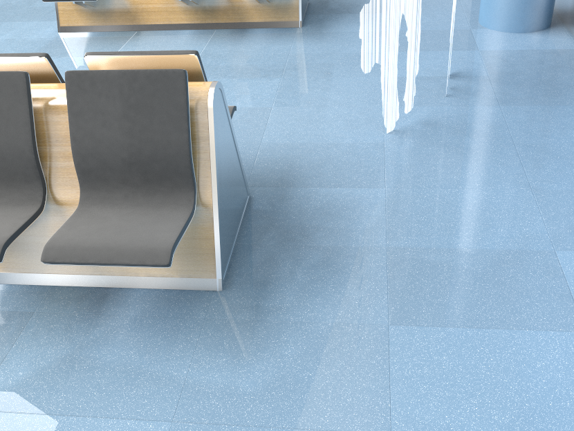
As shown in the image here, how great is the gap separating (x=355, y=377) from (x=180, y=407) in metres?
0.62

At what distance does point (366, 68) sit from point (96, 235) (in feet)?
5.73

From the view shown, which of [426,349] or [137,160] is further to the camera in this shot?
[137,160]

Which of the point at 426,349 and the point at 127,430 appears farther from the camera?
the point at 426,349

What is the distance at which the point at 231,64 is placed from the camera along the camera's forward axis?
477 cm

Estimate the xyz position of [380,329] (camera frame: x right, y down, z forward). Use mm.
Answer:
(365, 444, 2393)

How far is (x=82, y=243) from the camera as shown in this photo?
2291 millimetres

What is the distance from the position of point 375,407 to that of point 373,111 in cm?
229

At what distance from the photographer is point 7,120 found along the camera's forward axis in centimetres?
249

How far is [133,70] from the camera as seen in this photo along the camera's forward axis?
7.79ft

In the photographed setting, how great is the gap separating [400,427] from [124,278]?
1.33 m

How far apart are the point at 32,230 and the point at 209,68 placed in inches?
95.4

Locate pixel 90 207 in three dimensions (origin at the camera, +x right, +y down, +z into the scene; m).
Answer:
(-0.81, -0.03, 2.54)

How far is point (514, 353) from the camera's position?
2.25 meters

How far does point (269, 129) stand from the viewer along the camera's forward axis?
12.6ft

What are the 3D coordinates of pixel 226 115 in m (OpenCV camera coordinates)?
(-0.26, -0.43, 2.67)

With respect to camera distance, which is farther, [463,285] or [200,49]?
[200,49]

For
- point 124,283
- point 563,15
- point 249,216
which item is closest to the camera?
point 124,283

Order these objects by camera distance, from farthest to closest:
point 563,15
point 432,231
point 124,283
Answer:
point 563,15, point 432,231, point 124,283

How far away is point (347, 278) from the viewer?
265 cm

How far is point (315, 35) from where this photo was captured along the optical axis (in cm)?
520

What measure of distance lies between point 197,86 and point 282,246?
2.77 feet

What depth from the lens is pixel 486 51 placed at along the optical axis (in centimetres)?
466
